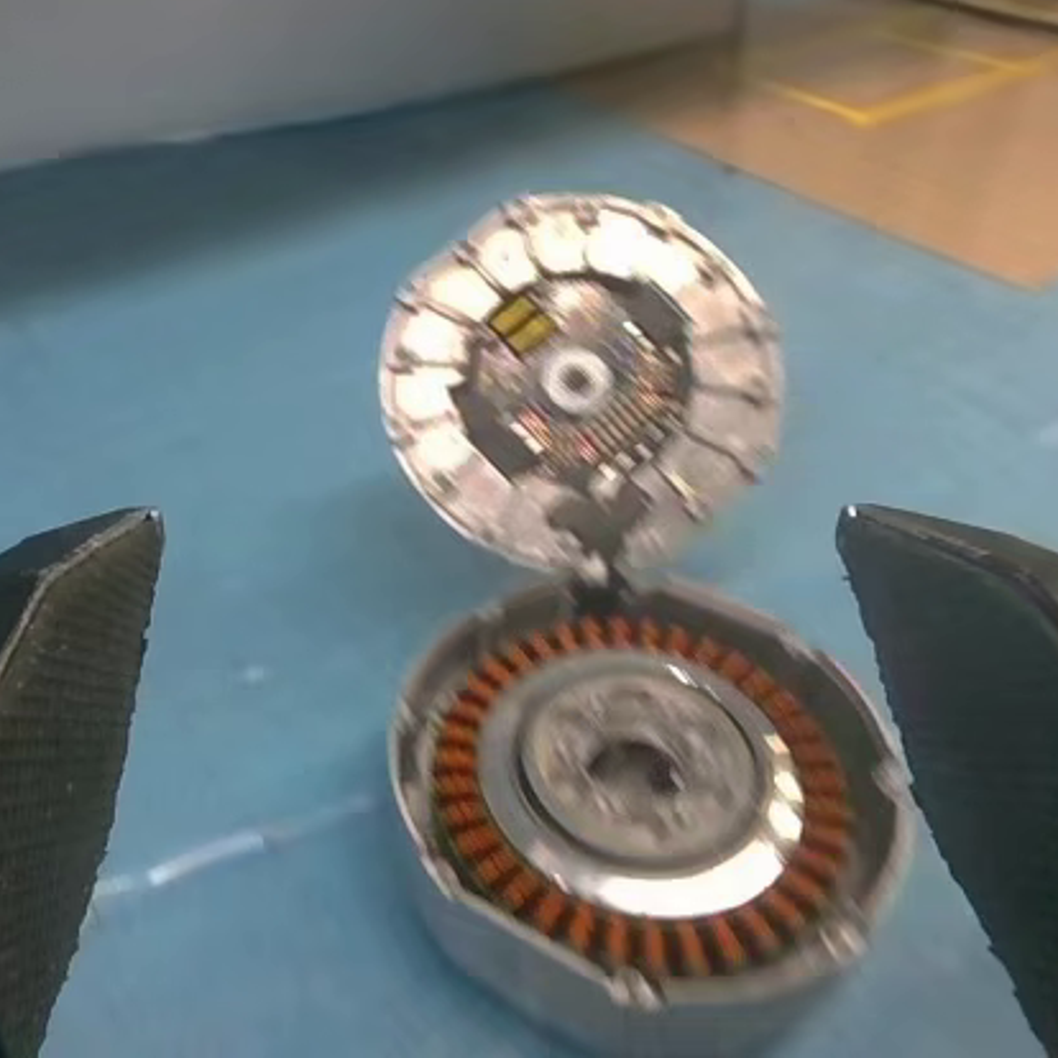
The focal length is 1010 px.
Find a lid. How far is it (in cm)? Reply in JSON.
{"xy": [581, 366], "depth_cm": 22.6}
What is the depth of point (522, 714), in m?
0.194
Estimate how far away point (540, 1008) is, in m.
0.178
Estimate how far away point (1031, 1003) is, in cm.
7.3
